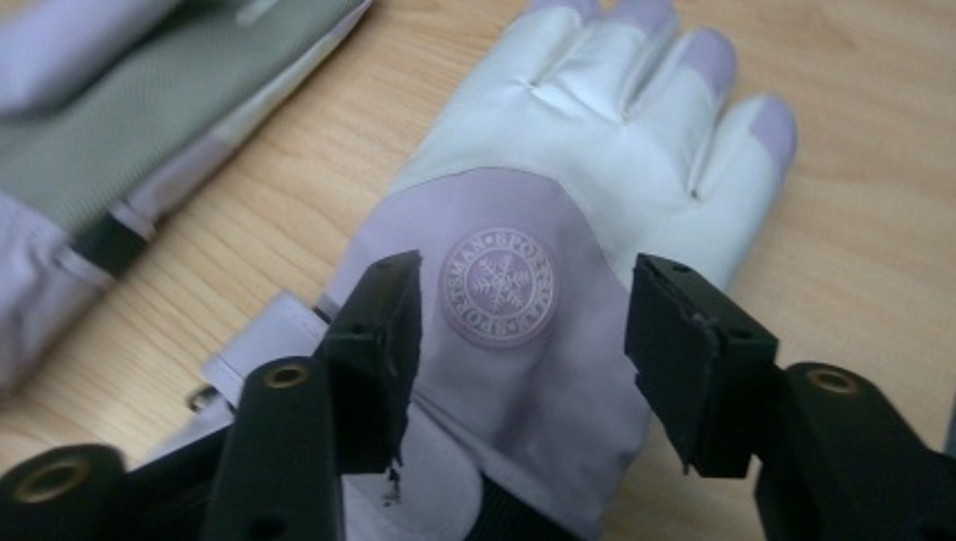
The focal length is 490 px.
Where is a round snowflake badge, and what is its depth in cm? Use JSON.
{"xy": [499, 280], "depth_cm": 12.2}
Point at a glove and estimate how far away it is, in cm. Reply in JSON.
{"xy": [582, 165], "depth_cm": 13.9}
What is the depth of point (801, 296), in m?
0.159
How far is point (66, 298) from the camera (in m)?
0.150
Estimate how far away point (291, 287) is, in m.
0.170
